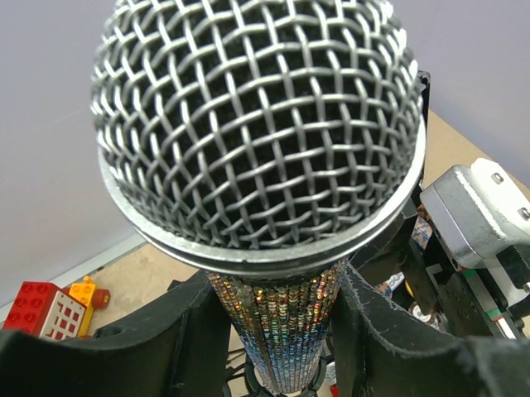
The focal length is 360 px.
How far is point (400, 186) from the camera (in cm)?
6.2
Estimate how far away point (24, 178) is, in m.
0.406
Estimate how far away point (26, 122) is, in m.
0.365
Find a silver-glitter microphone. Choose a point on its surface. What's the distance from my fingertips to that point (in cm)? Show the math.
Where the fingertips would meet: at (281, 260), depth ≈ 14.8 cm
Silver-glitter microphone: at (260, 128), depth ≈ 4.9 cm
Ahead = object depth - fingertip depth = 4.9 - 14.8 = -9.9 cm
Right of the fingertips ≈ 0.2 cm
Down from the fingertips ≈ -3.4 cm
Distance = √(ahead² + right² + down²) = √((-9.9)² + 0.2² + (-3.4)²) = 10.5 cm
